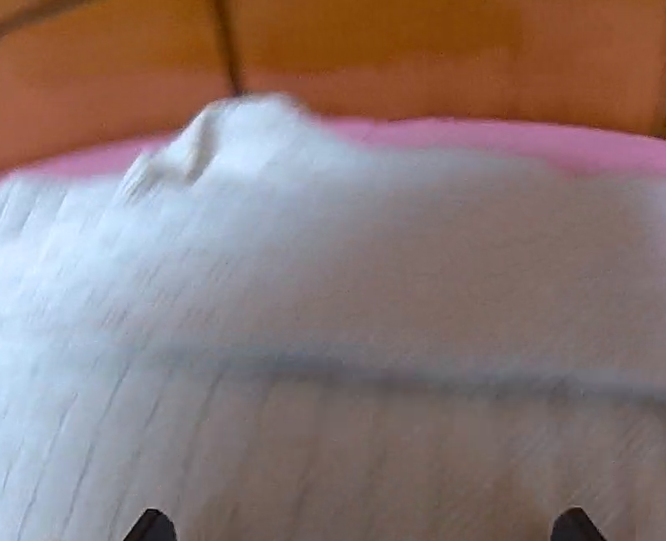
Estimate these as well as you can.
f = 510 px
**Question:** quick q: the spot at [444, 237] under 50 centimetres from the cam?
(A) Yes (B) No
**Answer:** A

**Question:** Depth to the spot at [202, 396], please.
(A) 34.0 centimetres (B) 15.6 centimetres (C) 7.1 centimetres
**Answer:** B

**Question:** What's the z-distance of the spot at [219, 433] from the camera?
(A) 106.7 centimetres (B) 14.5 centimetres (C) 54.9 centimetres (D) 28.2 centimetres
**Answer:** B

**Question:** Checking: how far is the spot at [662, 500] from the spot at [202, 396]?
(A) 23.8 centimetres (B) 14.1 centimetres
**Answer:** B

**Question:** need distance the spot at [470, 97] to the spot at [444, 237]
(A) 17.9 centimetres (B) 64.3 centimetres (C) 27.4 centimetres (D) 42.0 centimetres
**Answer:** C

**Question:** From the camera's point of view, how much farther is the spot at [470, 97] than the spot at [662, 500]?
(A) 21.1 centimetres (B) 31.5 centimetres
**Answer:** B

**Question:** What's the camera depth reading for the spot at [427, 306]?
(A) 29.5 centimetres (B) 16.5 centimetres
**Answer:** B

